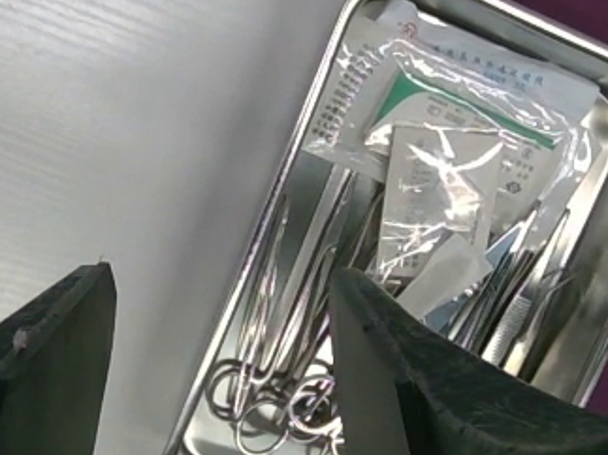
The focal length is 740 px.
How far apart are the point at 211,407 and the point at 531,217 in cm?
16.5

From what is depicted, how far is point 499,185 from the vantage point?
0.324 meters

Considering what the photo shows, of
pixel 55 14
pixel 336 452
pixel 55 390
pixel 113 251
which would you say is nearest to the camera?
pixel 55 390

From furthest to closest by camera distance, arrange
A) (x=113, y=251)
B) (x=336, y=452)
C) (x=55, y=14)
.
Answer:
(x=336, y=452), (x=113, y=251), (x=55, y=14)

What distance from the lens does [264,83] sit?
1.004ft

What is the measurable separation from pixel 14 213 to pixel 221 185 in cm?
8.7

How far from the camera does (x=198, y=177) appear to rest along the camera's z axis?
30.9cm

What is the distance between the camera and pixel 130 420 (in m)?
0.327

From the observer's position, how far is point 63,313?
0.112 metres

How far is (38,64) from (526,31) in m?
0.193

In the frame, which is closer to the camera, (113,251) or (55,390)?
(55,390)

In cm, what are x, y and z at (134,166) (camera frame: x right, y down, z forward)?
(-7.1, -2.6, 30.3)

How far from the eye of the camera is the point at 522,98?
31.6 centimetres

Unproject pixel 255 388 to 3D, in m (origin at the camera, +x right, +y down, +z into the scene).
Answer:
(-0.022, 0.071, 0.330)

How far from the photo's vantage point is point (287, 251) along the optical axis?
0.321 meters

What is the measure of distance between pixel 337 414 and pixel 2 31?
0.216 m

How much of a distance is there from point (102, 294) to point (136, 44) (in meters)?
0.181

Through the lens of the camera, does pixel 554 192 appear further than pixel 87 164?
Yes

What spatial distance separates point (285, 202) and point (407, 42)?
0.083 m

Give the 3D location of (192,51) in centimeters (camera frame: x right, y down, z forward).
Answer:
(-4.6, -7.2, 29.8)

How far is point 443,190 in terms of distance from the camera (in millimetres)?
317

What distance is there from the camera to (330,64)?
267 mm

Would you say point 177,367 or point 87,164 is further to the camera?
point 177,367
